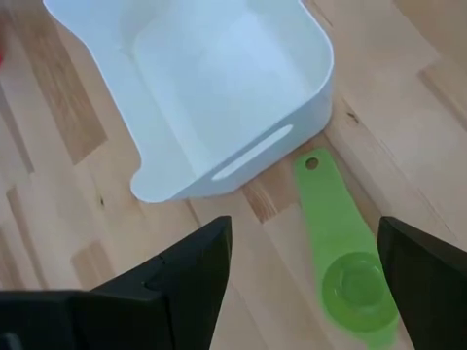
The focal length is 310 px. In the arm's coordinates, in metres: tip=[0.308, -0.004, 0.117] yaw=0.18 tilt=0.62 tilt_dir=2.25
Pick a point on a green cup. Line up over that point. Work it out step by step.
Green cup: at (346, 262)
Going straight down, the gripper lands at: (342, 230)
Error right in the image ≈ 0.002 m
Error up in the image ≈ -0.022 m
Image right, in the arm's axes = (cos(yaw), sin(yaw)) = (cos(0.18), sin(0.18)) = (0.984, 0.179)
Image up, in the arm's axes = (-sin(yaw), cos(yaw)) = (-0.179, 0.984)
Move = error right × image right + error up × image up = 0.002 × (0.984, 0.179) + (-0.022) × (-0.179, 0.984) = (0.006, -0.021) m
New position = tip + move = (0.308, -0.004) + (0.006, -0.021) = (0.314, -0.025) m
Length of the move = √(0.006² + (-0.021)²) = 0.022 m
Lined up to begin with (within 0.02 m)? 0.022 ≥ 0.02, so no
